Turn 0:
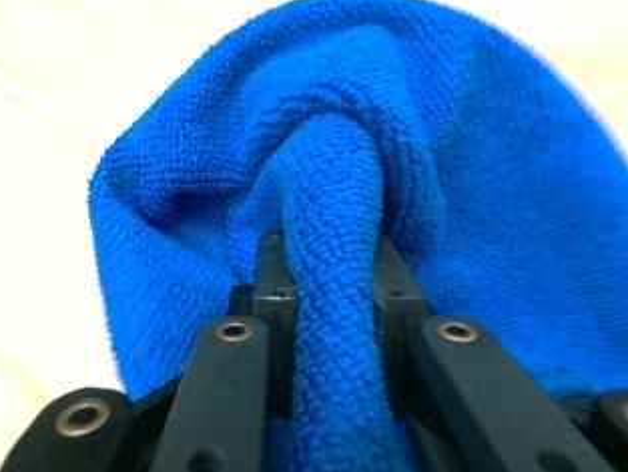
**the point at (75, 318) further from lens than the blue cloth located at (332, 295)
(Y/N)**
Y

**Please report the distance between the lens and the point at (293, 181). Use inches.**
Somewhere near 3.7 inches.

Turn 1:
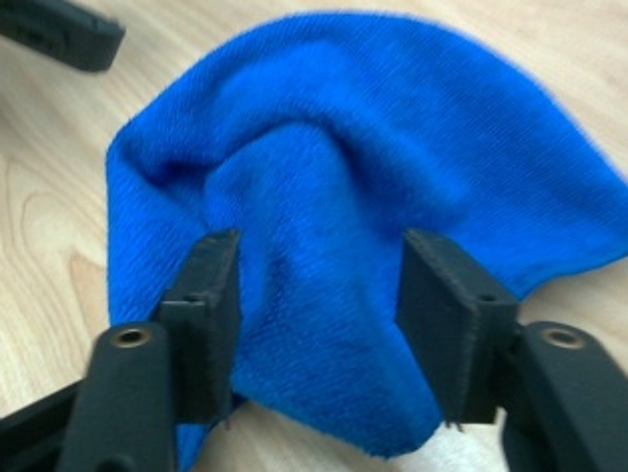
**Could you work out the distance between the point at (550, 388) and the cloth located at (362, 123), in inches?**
My estimate is 4.0 inches.

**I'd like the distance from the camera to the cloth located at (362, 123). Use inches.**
It's roughly 5.6 inches from the lens.

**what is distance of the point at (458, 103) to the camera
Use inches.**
6.3 inches from the camera.

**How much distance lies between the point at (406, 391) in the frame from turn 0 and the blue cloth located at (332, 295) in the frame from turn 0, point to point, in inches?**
Somewhere around 0.8 inches.

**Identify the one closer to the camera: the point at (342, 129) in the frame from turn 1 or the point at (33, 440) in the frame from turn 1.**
The point at (33, 440) in the frame from turn 1 is the nearer one.

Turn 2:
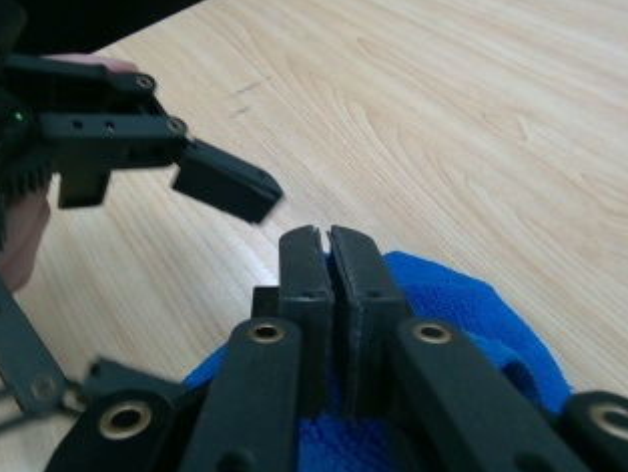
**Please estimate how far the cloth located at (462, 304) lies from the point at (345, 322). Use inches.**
3.7 inches

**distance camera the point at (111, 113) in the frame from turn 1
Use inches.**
8.2 inches.

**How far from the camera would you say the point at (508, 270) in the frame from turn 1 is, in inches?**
5.8 inches or so.

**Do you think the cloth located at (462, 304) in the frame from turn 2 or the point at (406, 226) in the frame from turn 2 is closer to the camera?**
That would be the cloth located at (462, 304) in the frame from turn 2.

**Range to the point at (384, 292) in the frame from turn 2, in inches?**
Somewhere near 3.1 inches.

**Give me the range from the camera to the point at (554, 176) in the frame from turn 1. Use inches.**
Somewhere near 6.1 inches.

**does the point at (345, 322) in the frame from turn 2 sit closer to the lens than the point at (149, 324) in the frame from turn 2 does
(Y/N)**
Y

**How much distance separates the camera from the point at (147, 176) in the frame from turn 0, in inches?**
Roughly 4.6 inches from the viewpoint.

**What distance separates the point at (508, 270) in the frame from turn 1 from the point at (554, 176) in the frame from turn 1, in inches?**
1.5 inches

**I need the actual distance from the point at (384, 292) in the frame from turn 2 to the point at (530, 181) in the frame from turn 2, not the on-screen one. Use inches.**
Just about 8.3 inches.

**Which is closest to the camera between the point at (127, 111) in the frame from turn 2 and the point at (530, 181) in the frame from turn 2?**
The closer one is the point at (127, 111) in the frame from turn 2.

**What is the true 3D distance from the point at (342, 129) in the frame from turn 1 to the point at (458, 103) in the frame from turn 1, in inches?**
About 1.9 inches apart.

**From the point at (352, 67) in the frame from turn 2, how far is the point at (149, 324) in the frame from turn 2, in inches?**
They're about 9.2 inches apart.

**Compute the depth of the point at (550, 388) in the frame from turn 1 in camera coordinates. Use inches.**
About 2.3 inches.

